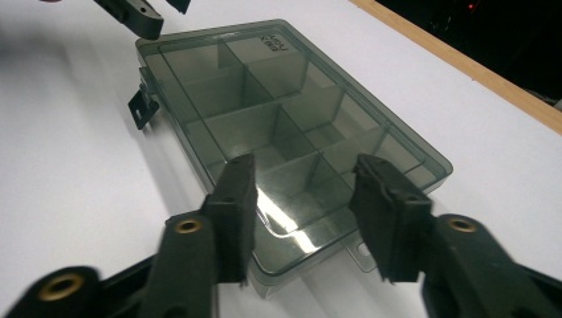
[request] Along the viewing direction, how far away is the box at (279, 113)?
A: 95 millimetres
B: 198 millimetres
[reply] B
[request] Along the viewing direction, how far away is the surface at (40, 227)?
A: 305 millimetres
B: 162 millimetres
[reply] B
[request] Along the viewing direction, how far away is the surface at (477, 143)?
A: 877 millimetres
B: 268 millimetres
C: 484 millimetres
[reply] B
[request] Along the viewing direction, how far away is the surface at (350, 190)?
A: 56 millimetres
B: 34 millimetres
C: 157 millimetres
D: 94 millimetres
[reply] C
